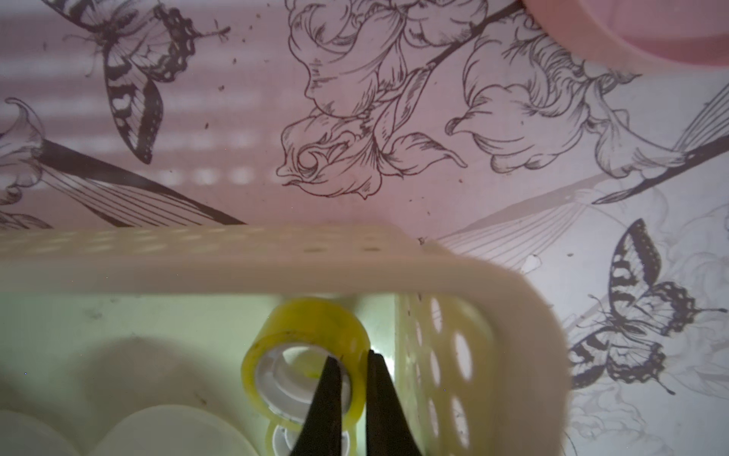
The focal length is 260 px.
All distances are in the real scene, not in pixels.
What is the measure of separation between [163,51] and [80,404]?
17.3cm

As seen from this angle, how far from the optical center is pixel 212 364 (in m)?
0.131

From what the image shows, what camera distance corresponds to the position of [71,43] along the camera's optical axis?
11.1cm

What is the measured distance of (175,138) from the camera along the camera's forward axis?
116 mm

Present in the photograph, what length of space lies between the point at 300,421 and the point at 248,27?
154 mm

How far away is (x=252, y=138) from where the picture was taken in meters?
0.115

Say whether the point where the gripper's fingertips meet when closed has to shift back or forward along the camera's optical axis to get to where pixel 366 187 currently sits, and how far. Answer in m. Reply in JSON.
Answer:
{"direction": "forward", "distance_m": 0.022}

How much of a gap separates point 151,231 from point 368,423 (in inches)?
4.74

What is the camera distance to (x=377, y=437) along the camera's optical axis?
0.062 metres

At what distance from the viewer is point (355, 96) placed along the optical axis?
11.1 centimetres

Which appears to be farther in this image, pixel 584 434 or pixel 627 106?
pixel 584 434

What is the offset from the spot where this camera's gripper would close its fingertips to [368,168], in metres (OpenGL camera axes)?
(0.004, 0.074, -0.021)

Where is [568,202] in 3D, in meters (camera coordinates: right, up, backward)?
(0.096, 0.009, -0.117)

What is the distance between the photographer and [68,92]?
11.4 centimetres

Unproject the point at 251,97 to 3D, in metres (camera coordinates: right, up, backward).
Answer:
(-0.047, 0.052, -0.112)

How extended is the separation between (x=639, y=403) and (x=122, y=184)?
27.5cm

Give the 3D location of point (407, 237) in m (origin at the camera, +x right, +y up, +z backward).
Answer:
(0.023, -0.006, -0.117)

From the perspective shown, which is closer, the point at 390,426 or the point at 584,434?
the point at 390,426

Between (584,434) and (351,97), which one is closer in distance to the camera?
(351,97)

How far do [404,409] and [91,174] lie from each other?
18.0 centimetres

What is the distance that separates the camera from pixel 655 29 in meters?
0.103

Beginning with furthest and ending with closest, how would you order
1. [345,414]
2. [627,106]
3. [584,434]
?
[584,434], [627,106], [345,414]

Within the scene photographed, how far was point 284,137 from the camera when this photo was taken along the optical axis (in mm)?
115

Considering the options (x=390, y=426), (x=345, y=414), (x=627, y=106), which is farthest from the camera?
(x=627, y=106)

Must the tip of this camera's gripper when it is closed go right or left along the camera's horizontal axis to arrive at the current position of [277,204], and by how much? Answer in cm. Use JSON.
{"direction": "left", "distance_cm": 3.8}

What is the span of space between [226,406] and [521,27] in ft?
0.712

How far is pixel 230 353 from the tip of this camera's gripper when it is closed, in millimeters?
75
